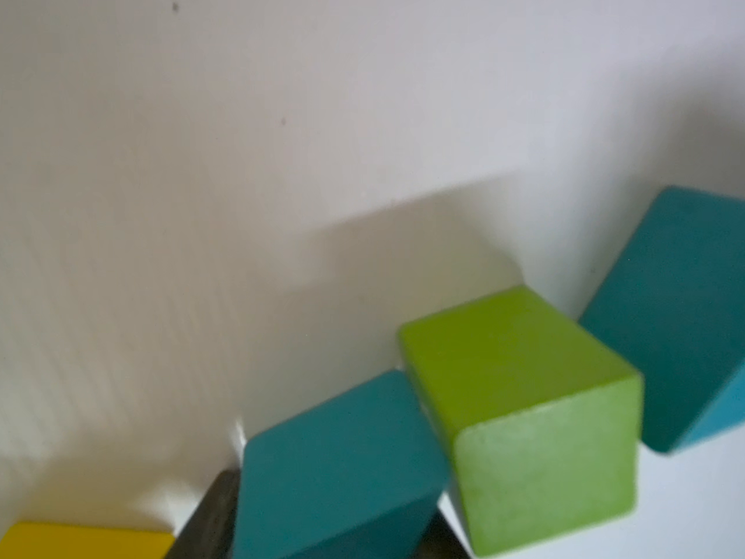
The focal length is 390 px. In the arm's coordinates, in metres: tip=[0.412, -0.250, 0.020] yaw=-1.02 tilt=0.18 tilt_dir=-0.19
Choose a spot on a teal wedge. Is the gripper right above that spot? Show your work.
Teal wedge: at (336, 467)
Where the gripper would land: (320, 492)
Gap right in the image ≈ 0.001 m
Gap up in the image ≈ 0.021 m
Image right, in the arm's axes = (cos(yaw), sin(yaw)) = (cos(-1.02), sin(-1.02)) = (0.523, -0.852)
Image up, in the arm's axes = (-sin(yaw), cos(yaw)) = (0.852, 0.523)
Move = gap right × image right + gap up × image up = 0.001 × (0.523, -0.852) + 0.021 × (0.852, 0.523) = (0.018, 0.010) m
New position = tip + move = (0.412, -0.250) + (0.018, 0.010) = (0.430, -0.240) m
Distance to move = √(0.018² + 0.010²) = 0.021 m
Lined up (within 0.02 m)? 0.021 ≥ 0.02, so no
